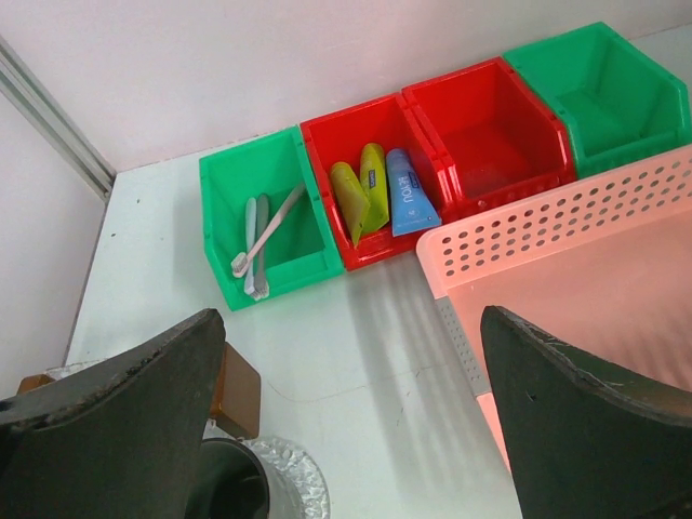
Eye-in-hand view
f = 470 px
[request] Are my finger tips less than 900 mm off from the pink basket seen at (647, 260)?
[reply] yes
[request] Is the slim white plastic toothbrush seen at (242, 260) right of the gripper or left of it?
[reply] Left, as far as I can tell.
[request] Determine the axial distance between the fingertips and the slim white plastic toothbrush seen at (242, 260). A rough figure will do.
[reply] Something like 0.21 m.
